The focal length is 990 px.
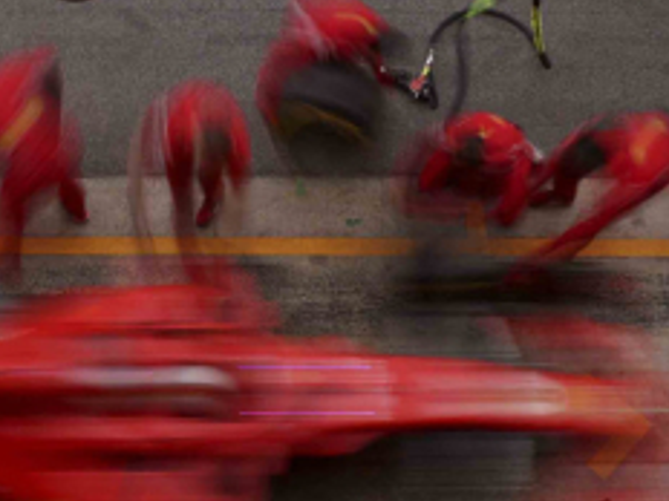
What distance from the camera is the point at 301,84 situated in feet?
19.9

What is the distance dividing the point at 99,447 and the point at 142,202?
2441mm

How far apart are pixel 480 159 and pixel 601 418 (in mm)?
1752

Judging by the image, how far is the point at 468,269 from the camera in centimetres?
643

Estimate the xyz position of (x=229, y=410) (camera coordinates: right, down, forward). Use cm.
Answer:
(-47, 71, 430)

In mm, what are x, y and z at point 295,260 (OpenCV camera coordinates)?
(-274, 72, 6562)

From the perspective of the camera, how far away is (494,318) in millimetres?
5851

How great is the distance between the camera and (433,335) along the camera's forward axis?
19.5 ft

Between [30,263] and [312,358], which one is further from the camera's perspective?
[30,263]

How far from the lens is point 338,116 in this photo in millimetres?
6136

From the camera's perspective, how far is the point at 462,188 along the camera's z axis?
6.33 metres

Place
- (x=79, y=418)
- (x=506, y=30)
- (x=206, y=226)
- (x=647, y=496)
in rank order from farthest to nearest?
1. (x=506, y=30)
2. (x=206, y=226)
3. (x=647, y=496)
4. (x=79, y=418)

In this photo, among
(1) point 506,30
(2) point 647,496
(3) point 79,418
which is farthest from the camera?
(1) point 506,30

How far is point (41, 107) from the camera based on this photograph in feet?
17.8

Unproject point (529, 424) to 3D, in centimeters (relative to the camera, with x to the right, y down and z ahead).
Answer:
(86, 79, 451)

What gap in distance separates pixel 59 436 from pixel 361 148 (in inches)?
138

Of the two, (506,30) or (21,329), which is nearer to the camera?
(21,329)

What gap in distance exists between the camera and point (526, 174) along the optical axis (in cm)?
622

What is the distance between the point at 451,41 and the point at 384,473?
3.75 m

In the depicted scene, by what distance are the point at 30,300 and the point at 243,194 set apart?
1749mm

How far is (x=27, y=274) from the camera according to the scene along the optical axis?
6218 mm

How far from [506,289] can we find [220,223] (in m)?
1.87

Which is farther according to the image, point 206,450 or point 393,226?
point 393,226
